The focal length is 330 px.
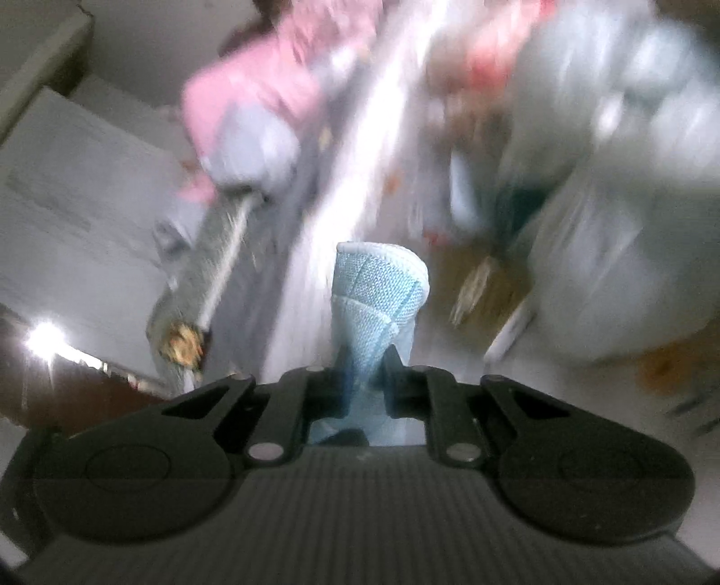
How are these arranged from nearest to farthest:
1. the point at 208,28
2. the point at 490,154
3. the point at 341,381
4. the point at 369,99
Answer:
the point at 341,381 → the point at 490,154 → the point at 369,99 → the point at 208,28

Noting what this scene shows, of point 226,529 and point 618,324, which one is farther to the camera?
point 618,324

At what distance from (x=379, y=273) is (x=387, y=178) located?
32.3cm

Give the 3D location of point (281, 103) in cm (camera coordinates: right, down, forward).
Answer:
(-17.4, -35.7, 61.1)

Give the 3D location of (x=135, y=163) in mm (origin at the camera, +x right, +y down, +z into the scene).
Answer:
(-1968, -972, 2260)

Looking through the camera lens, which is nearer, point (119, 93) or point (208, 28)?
point (208, 28)

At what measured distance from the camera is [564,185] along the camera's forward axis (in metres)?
0.159

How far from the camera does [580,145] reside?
0.449 feet

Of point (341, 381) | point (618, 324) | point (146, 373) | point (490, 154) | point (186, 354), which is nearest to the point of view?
point (341, 381)

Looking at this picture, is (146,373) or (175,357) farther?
(146,373)

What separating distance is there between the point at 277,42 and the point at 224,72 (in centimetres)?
22.1

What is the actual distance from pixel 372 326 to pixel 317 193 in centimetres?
35.9

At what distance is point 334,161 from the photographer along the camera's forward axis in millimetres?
430

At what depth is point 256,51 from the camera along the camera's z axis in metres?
0.955

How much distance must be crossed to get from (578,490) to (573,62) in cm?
19.5

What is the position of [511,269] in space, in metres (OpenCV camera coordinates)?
(0.100, -0.005, 0.216)

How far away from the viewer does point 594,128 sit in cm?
12.4

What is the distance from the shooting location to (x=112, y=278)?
82.80 inches

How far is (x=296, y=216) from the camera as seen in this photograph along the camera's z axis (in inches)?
18.98

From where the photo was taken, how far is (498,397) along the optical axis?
0.074 m

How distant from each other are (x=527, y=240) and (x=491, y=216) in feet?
0.183

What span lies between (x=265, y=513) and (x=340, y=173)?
1.273ft

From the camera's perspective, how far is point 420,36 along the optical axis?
511 mm
